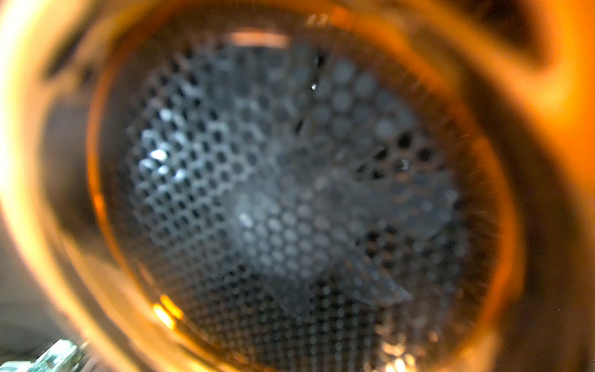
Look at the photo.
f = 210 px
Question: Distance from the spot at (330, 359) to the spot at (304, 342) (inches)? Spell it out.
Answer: Four inches.

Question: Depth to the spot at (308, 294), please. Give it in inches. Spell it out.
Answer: Five inches.

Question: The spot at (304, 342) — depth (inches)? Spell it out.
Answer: Six inches.

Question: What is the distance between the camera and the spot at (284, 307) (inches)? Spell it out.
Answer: Six inches.

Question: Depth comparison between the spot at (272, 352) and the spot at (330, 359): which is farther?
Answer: The spot at (272, 352).

